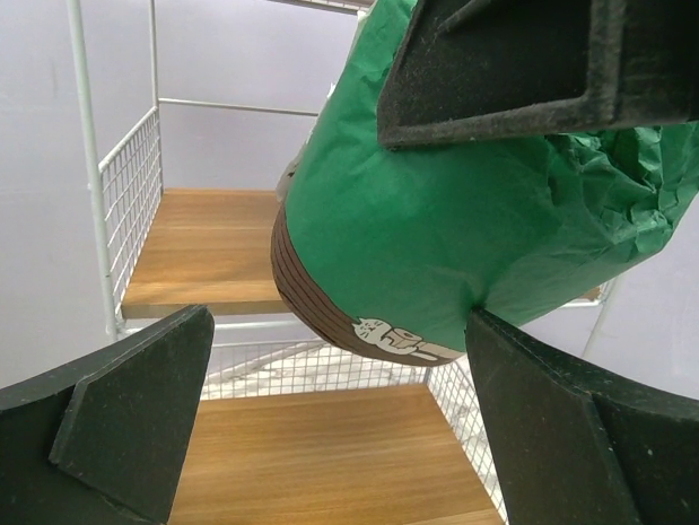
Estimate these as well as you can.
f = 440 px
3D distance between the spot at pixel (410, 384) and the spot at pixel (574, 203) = 18.5 in
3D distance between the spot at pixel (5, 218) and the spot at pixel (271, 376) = 12.4 in
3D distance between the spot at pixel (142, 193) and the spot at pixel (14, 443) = 9.7 in
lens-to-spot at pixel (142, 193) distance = 11.2 in
